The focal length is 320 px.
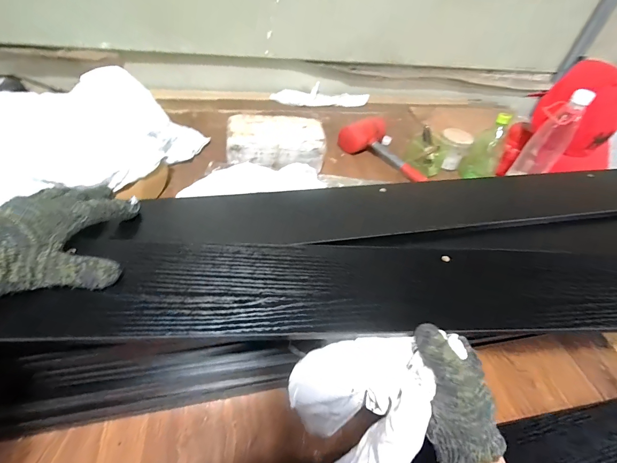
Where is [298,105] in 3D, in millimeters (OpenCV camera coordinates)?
(-32, -406, 1032)

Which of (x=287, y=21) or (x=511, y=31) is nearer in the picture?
(x=287, y=21)

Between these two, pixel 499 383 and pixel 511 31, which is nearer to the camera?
pixel 499 383

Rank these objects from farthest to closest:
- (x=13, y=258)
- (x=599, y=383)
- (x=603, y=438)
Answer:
(x=599, y=383) → (x=603, y=438) → (x=13, y=258)

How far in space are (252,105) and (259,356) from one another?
2.745 feet

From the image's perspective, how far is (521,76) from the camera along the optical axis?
1198mm

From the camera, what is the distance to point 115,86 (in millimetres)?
639

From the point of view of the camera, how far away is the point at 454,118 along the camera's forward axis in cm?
116.5

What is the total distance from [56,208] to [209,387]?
11.14 inches

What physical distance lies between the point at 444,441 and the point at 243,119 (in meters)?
0.691

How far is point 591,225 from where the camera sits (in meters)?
0.457

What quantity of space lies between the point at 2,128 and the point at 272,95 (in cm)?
69.9

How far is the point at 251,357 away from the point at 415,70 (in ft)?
3.675

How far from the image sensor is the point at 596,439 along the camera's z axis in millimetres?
437

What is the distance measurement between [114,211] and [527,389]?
0.619 meters

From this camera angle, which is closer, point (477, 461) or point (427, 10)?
point (477, 461)

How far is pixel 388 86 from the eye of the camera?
44.14 inches

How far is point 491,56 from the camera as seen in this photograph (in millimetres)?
1156

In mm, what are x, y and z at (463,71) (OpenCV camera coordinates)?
(564, -584, 1166)

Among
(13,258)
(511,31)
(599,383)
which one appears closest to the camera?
(13,258)

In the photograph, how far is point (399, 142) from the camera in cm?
99.4

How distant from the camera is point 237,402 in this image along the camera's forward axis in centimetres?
43.7

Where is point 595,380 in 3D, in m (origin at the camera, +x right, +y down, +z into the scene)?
(0.461, 0.240, 0.514)
